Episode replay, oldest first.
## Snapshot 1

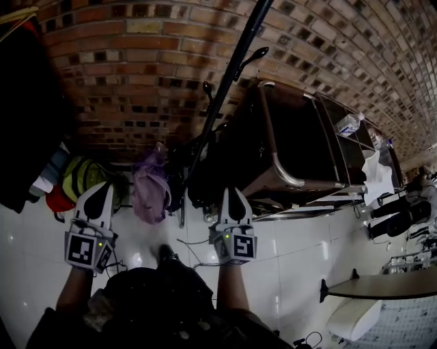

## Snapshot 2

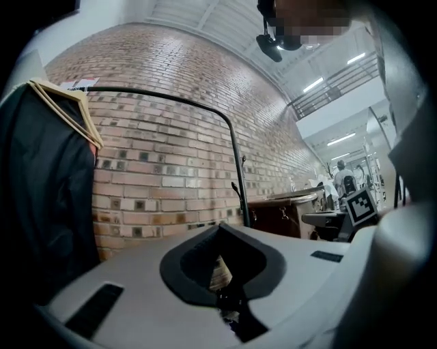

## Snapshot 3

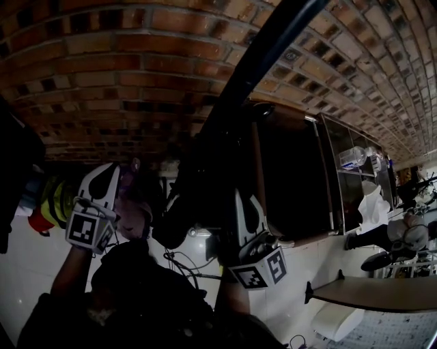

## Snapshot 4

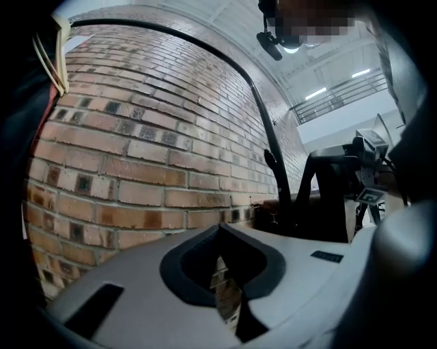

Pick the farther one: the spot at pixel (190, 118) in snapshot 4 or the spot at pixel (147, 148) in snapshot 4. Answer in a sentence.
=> Between the spot at pixel (190, 118) in snapshot 4 and the spot at pixel (147, 148) in snapshot 4, the greater distance from the camera belongs to the spot at pixel (190, 118) in snapshot 4.
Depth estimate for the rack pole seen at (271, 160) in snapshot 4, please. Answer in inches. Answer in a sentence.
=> The rack pole seen at (271, 160) in snapshot 4 sits 7.4 inches from the camera.
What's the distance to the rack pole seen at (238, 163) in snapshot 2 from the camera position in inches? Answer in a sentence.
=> The rack pole seen at (238, 163) in snapshot 2 lies at roughly 18.1 inches from the camera.
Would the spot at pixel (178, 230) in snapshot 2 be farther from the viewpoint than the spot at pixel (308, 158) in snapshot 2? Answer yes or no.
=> no
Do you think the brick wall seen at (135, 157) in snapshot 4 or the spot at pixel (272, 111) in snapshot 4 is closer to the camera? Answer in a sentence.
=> Looking at the brick wall seen at (135, 157) in snapshot 4 and the spot at pixel (272, 111) in snapshot 4, what sits nearer the lens is the brick wall seen at (135, 157) in snapshot 4.
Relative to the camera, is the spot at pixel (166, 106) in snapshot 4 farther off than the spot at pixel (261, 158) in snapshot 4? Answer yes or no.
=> no
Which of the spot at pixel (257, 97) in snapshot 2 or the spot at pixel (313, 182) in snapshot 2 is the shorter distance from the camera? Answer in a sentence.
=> In the comparison between the spot at pixel (257, 97) in snapshot 2 and the spot at pixel (313, 182) in snapshot 2, the closer to the camera is the spot at pixel (313, 182) in snapshot 2.
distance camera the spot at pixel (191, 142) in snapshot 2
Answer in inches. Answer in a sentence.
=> In camera coordinates, the spot at pixel (191, 142) in snapshot 2 has a depth of 24.4 inches.
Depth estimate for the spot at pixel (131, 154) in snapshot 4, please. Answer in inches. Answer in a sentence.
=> The z-distance from the camera to the spot at pixel (131, 154) in snapshot 4 is 9.1 inches.
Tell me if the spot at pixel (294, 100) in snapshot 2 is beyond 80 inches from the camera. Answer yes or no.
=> yes
